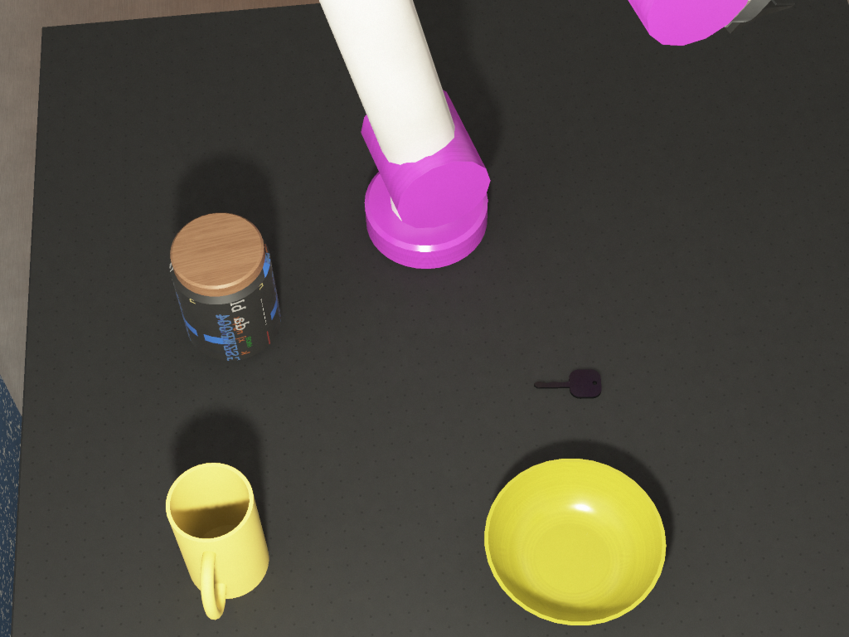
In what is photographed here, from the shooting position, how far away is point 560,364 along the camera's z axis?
131.1 centimetres

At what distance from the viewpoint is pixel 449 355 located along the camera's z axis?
131.8 centimetres

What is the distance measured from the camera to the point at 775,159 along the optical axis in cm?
142.9

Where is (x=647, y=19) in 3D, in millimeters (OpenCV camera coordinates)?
(162, -216, 1075)

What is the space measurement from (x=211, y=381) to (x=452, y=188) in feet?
0.890

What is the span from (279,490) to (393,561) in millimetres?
116

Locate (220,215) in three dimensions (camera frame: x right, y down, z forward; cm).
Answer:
(-17.3, -8.8, 126.0)

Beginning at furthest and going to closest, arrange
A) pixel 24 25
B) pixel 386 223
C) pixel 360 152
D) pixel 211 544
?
pixel 24 25 > pixel 360 152 > pixel 386 223 > pixel 211 544

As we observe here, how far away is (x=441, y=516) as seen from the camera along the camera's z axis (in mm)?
1234

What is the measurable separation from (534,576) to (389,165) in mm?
370

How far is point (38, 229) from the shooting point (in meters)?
1.401

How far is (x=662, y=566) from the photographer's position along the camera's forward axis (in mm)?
1162

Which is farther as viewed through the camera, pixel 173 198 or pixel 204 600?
pixel 173 198

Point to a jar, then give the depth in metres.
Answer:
[225, 286], 1.222 metres

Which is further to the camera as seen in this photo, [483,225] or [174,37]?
[174,37]

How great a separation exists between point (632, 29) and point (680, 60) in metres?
0.063

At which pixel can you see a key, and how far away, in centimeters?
(578, 384), 129.6 centimeters

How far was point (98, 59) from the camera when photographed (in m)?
1.515

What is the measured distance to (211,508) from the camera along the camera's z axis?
3.930 ft
